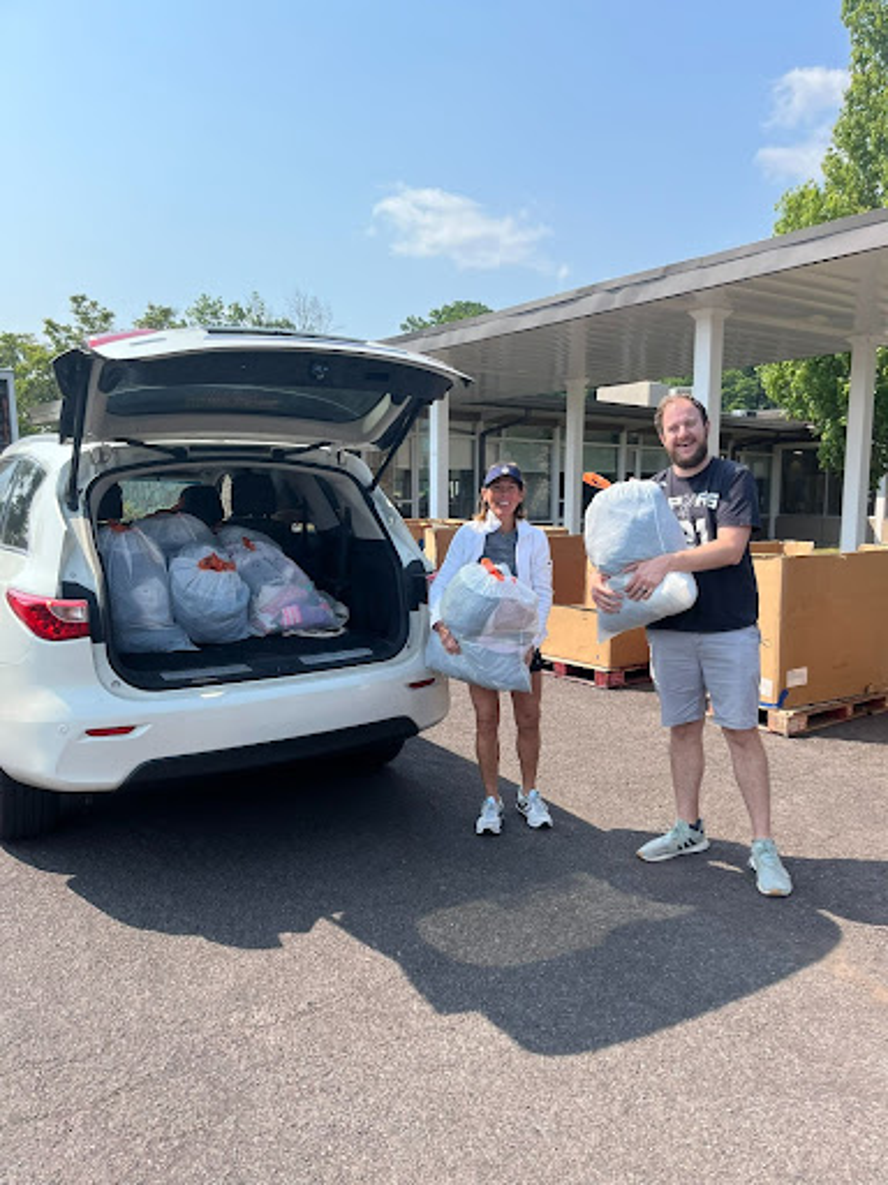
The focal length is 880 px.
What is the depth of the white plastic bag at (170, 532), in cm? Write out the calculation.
Edges: (137, 520), (213, 540)
Actual size ≈ 39.8 cm
Apparent size = √((213 - 137)² + (540 - 520)²) = 79 px
Depth = focal length · actual size / apparent size = 880 · 39.8 / 79 = 443.3 cm
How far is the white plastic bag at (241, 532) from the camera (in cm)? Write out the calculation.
Edges: (219, 540), (278, 543)
Actual size ≈ 30.9 cm
Apparent size = √((278 - 219)² + (543 - 540)²) = 59 px
Depth = focal length · actual size / apparent size = 880 · 30.9 / 59 = 460.9 cm
